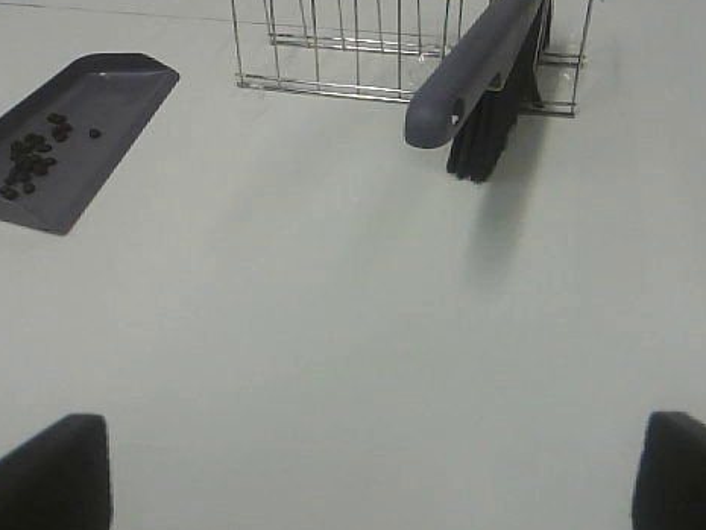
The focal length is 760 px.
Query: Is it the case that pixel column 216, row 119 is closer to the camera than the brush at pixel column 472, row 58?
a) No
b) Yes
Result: a)
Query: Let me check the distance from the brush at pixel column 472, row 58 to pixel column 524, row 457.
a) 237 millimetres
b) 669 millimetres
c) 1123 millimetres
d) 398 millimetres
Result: a)
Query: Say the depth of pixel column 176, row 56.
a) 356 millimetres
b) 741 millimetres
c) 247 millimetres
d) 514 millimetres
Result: b)
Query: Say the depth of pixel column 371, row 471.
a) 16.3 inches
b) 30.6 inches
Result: a)
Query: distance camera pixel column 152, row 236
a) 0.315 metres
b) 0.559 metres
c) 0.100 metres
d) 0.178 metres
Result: b)
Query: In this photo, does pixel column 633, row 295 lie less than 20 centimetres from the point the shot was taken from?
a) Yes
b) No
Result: b)
